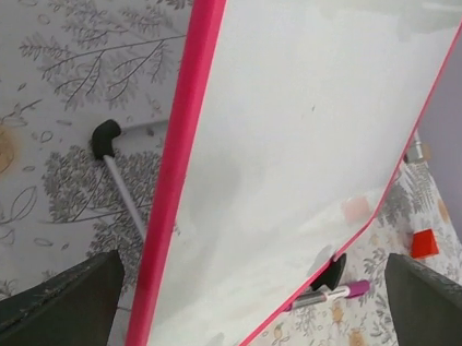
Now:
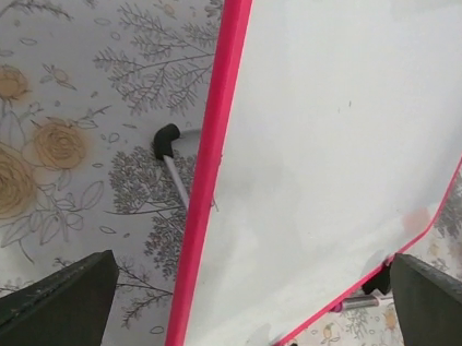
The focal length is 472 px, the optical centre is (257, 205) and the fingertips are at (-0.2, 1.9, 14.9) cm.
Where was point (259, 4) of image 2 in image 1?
[232, 5]
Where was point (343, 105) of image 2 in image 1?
[306, 108]
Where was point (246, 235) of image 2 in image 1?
[205, 237]
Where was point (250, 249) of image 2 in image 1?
[208, 252]
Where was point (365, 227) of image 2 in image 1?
[317, 224]
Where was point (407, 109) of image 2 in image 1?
[364, 109]
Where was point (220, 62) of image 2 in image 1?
[190, 63]
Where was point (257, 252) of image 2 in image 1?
[215, 255]
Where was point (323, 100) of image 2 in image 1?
[290, 107]
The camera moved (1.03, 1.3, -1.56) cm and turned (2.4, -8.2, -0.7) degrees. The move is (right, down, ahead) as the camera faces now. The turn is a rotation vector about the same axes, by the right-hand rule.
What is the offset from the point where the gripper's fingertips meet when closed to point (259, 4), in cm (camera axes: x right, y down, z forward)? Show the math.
Same point in image 1: (232, 5)
Lens distortion: small
Without the rotation = (232, 5) rotated by (-2.4, 8.2, 0.7) degrees = (302, 28)
Shift in x = 302 − 259 = 43 px
Pixels from centre = 302 − 257 = 45 px
Depth = (focal length × move right − pixels from centre × move ahead) / shift = (472 × 1.03 − 45 × (-1.56)) / 43 = (486.16 − (-70.2)) / 43 = 556.36 / 43 = 12.9 cm
Right of the camera = (x − centre x) × depth / focal length = (259 − 257) × 12.9 / 472 = 0.1 cm
Down from the camera = (y − centre y) × depth / focal length = (4 − 205) × 12.9 / 472 = -5.5 cm
Offset = (right, down, depth) − fingertips = (0.1, -5.5, 12.9) − (-0.2, 1.9, 14.9) = (0.3, -7.4, -2.0) cm
Would closing now pinch that exact spot? no
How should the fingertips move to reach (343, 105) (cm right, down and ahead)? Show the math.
Same point in image 1: (306, 108)
Lens distortion: small
Without the rotation = (306, 108) rotated by (-2.4, 8.2, 0.7) degrees = (376, 127)
Shift in x = 376 − 343 = 33 px
Pixels from centre = 376 − 257 = 119 px
Depth = (focal length × move right − pixels from centre × move ahead) / shift = (472 × 1.03 − 119 × (-1.56)) / 33 = (486.16 − (-185.64)) / 33 = 671.8 / 33 = 20.4 cm
Right of the camera = (x − centre x) × depth / focal length = (343 − 257) × 20.4 / 472 = 3.7 cm
Down from the camera = (y − centre y) × depth / focal length = (105 − 205) × 20.4 / 472 = -4.3 cm
Offset = (right, down, depth) − fingertips = (3.7, -4.3, 20.4) − (-0.2, 1.9, 14.9) = (3.9, -6.2, 5.5) cm
Would closing now pinch that exact spot? no
